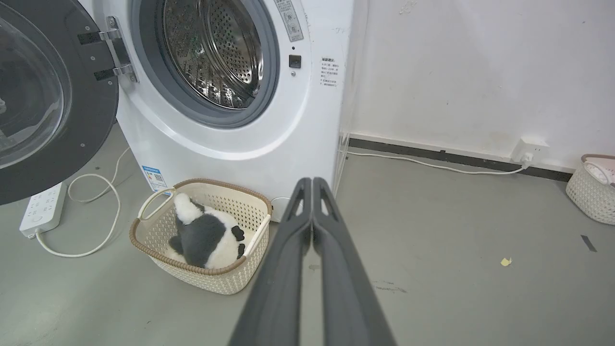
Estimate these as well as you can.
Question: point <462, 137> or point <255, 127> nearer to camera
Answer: Point <255, 127>.

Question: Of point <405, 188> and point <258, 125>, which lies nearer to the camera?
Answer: Point <258, 125>.

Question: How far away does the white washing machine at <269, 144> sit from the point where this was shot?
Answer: ~21.5 in.

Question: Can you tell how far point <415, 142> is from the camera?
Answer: ~38.6 in.

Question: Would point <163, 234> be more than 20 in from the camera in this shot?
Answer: Yes.

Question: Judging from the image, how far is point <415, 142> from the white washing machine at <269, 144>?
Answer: ~27.5 in.

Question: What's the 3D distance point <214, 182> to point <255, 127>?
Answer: ~8.8 in.

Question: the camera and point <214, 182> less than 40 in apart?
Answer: Yes.

